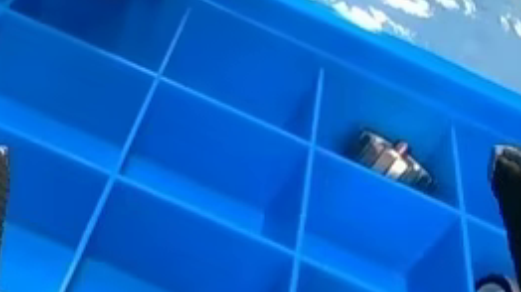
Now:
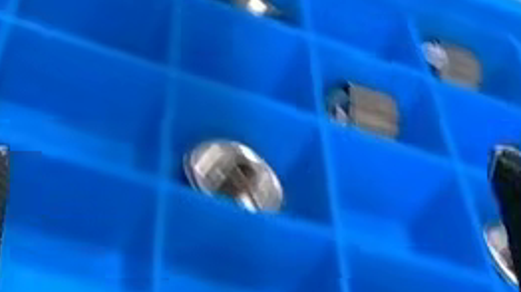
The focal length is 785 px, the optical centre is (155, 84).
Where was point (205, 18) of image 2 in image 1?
[341, 185]
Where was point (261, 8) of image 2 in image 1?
[407, 174]
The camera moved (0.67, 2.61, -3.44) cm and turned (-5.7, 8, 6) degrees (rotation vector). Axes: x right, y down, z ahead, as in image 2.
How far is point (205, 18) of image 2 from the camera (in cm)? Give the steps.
In image 1: (341, 185)
Lens distortion: small
Corrected for the turn = (341, 185) rotated by (5.7, -8, -6) degrees = (233, 91)
Shift in y = 91 − 18 = 73 px
Pixels from centre = 91 − 84 = 7 px
Depth = (focal length × move down − pixels from centre × move ahead) ÷ shift = (785 × 2.61 − 7 × (-3.44)) ÷ 73 = (2048.85 − (-24.08)) ÷ 73 = 2072.93 ÷ 73 = 28.4 cm
